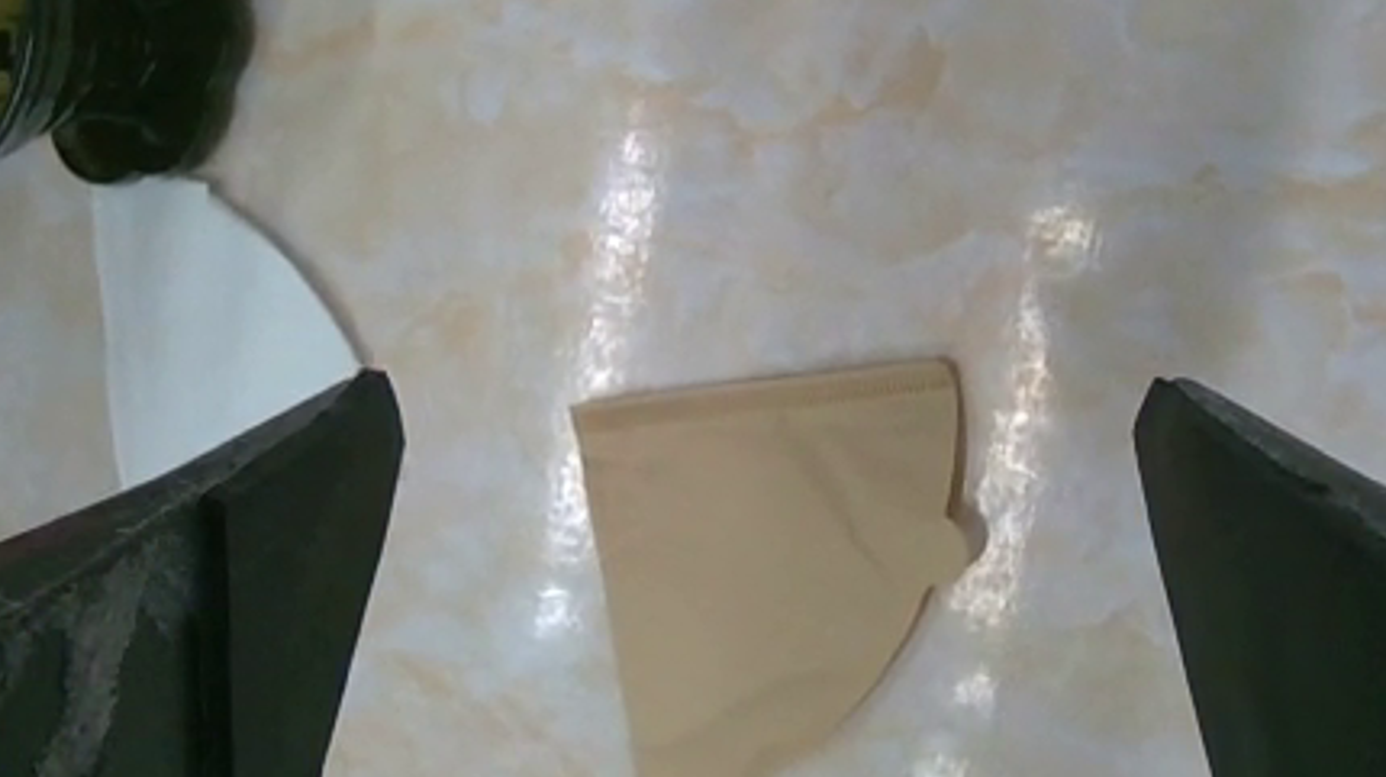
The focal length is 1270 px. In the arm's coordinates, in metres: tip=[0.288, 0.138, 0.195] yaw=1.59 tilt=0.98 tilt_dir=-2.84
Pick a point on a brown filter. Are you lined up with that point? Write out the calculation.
Brown filter: at (752, 562)
Spot straight below the gripper: (1050, 346)
Error right in the image ≈ -0.081 m
Error up in the image ≈ -0.061 m
Image right, in the arm's axes = (cos(yaw), sin(yaw)) = (cos(1.59), sin(1.59)) = (-0.019, 1.000)
Image up, in the arm's axes = (-sin(yaw), cos(yaw)) = (-1.000, -0.019)
Move = error right × image right + error up × image up = -0.081 × (-0.019, 1.000) + (-0.061) × (-1.000, -0.019) = (0.063, -0.080) m
Goal = tip + move = (0.288, 0.138) + (0.063, -0.080) = (0.351, 0.058) m
Distance to move = √(0.063² + (-0.080)²) = 0.102 m
Lined up (within 0.02 m)? 0.102 ≥ 0.02, so no
